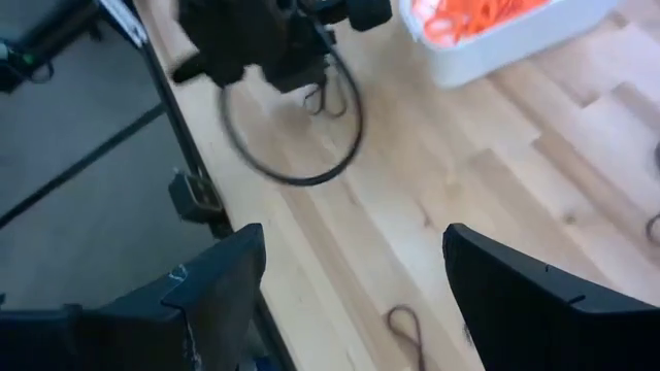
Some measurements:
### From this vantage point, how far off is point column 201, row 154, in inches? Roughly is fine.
about 17 inches

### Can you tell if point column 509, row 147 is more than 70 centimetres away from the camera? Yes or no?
no

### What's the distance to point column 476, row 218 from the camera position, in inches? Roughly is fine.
about 12 inches

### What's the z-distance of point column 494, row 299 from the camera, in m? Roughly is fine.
about 0.08 metres

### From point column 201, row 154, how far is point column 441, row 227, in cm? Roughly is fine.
about 30 centimetres

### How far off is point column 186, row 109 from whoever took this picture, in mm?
about 454 millimetres

